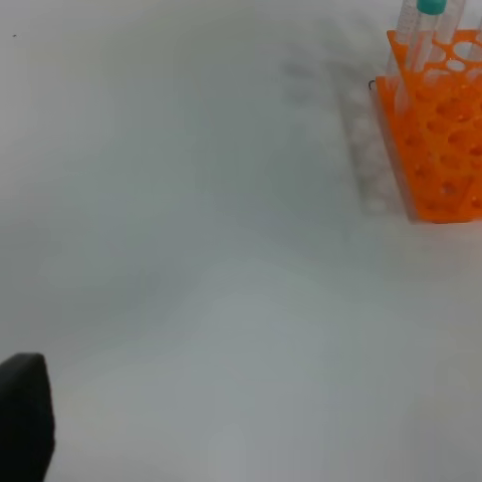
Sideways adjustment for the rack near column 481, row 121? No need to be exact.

14 cm right

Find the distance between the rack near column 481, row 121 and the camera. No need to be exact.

about 39 cm

